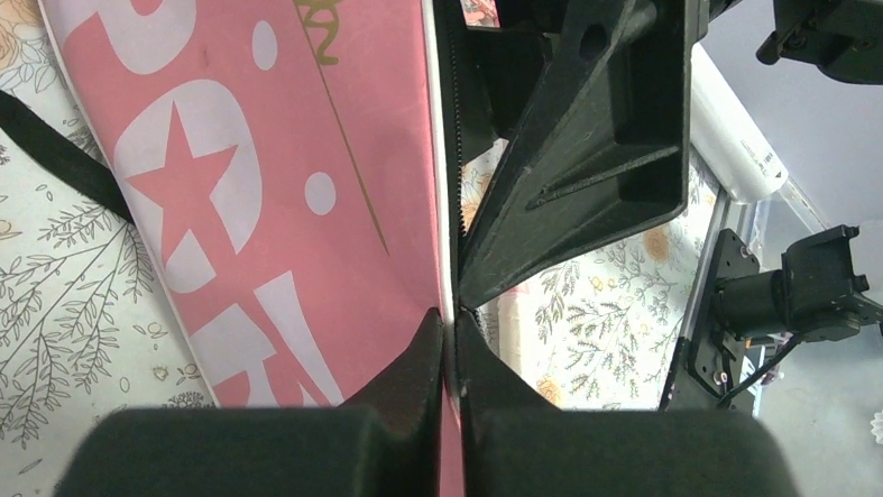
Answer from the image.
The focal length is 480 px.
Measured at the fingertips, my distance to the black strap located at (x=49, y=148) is 9.7 inches.
